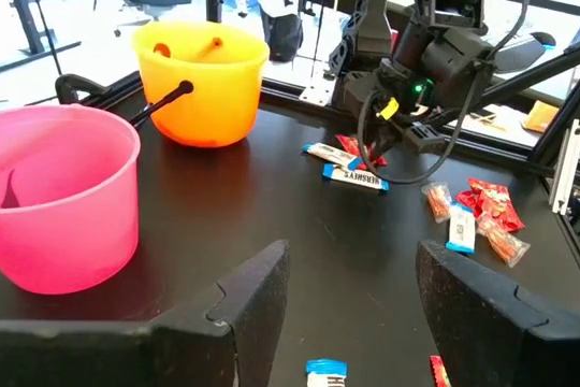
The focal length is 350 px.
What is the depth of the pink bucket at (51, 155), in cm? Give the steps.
Real span ≈ 16.9 cm
Opposite edges: (51, 106), (51, 294)
Apparent span = 294 - 106 = 188 px
Depth = focal length × real span / apparent span = 350 × 16.9 / 188 = 31.5 cm
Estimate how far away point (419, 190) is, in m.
0.509
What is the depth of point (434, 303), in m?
0.092
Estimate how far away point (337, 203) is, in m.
0.458
